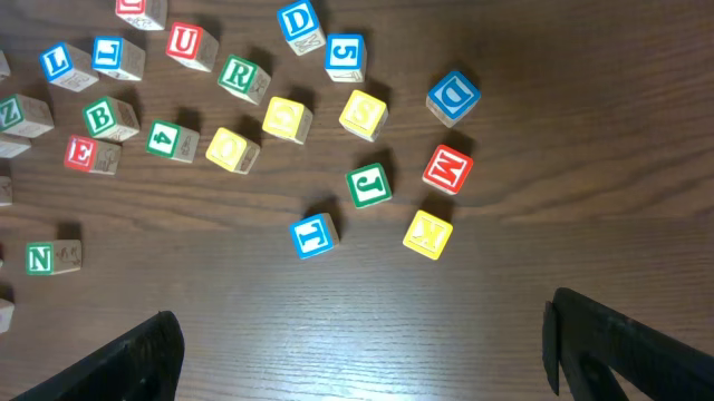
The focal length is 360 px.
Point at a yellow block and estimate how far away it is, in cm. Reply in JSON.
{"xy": [430, 230], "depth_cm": 28.3}
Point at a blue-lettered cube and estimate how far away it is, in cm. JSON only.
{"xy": [454, 95], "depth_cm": 28.2}
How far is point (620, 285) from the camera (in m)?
0.29
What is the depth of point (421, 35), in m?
0.32
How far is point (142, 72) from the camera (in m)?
0.36
